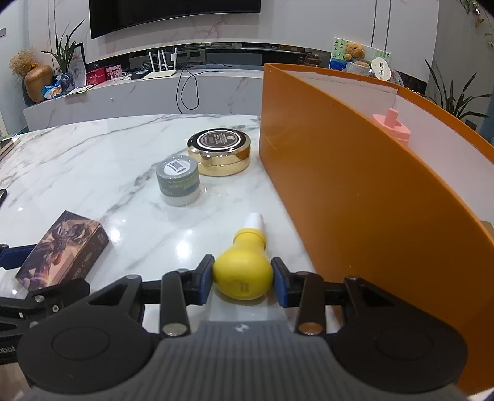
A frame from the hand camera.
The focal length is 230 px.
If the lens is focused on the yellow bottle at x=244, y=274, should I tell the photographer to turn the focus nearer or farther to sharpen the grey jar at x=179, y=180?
farther
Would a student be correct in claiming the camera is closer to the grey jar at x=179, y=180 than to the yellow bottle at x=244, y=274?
no
